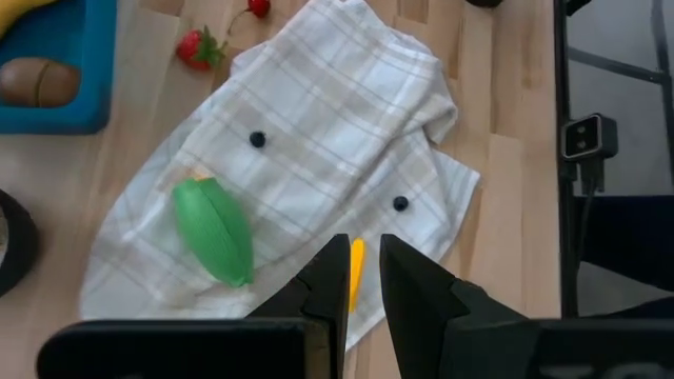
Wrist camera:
### Measured side to side, is the green pod at (x=214, y=227) larger than 20 mm?
yep

### What's the biggest dimension of the green pod at (x=214, y=227) in mm? Tell me briefly.
Around 89 mm long.

### Give the depth of the strawberry at (x=200, y=53) relative to the camera. In mm, please. Tell me briefly.
About 313 mm from the camera.

